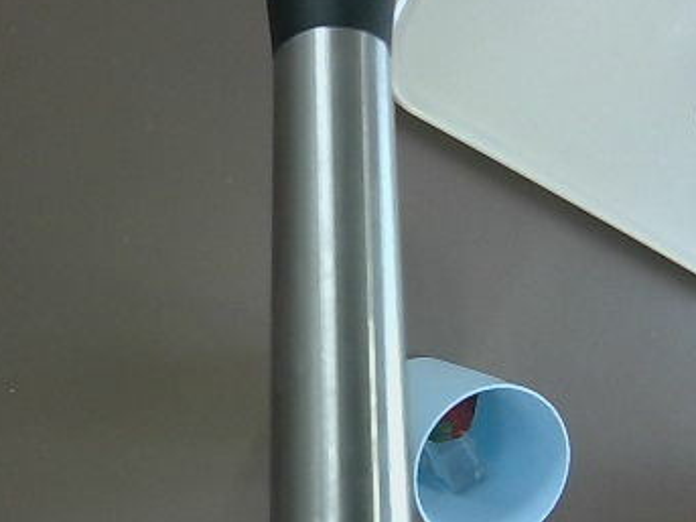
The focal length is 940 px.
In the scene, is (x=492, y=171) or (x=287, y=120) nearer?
(x=287, y=120)

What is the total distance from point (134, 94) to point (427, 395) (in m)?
0.19

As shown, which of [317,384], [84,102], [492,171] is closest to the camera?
[317,384]

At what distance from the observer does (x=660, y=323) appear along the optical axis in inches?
21.37

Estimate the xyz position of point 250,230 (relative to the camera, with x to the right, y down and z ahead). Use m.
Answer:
(-0.047, -0.015, 0.448)

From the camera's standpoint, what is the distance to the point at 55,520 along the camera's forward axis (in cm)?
43.8

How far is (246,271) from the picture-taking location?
451 millimetres

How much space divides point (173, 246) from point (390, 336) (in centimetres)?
30.3

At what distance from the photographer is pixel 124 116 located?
0.42m

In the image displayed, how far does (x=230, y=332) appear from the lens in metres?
0.45

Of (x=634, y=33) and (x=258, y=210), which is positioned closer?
(x=258, y=210)

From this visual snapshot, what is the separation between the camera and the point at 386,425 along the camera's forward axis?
0.465 feet

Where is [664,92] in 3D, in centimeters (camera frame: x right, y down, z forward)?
(16.8, -9.0, 51.6)

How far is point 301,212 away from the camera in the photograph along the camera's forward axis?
0.15 m

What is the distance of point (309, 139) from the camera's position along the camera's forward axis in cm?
15.3

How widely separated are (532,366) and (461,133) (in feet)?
0.45

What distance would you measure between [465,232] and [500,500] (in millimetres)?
133

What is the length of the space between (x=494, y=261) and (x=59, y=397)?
0.23 m

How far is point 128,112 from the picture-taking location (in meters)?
0.42

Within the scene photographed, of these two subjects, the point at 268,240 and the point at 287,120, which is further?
the point at 268,240

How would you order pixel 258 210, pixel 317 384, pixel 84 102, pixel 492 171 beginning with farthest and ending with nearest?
pixel 492 171 > pixel 258 210 > pixel 84 102 > pixel 317 384

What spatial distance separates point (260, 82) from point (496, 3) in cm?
12.7

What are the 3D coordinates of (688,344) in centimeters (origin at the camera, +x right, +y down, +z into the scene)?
(19.3, 4.7, 55.2)
